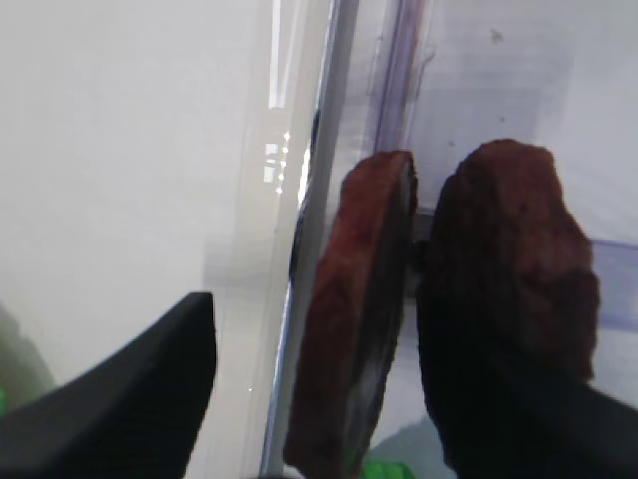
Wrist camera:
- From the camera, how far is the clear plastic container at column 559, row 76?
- Roughly 0.178 m
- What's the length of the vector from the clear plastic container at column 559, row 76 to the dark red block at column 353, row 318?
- Roughly 0.133 m
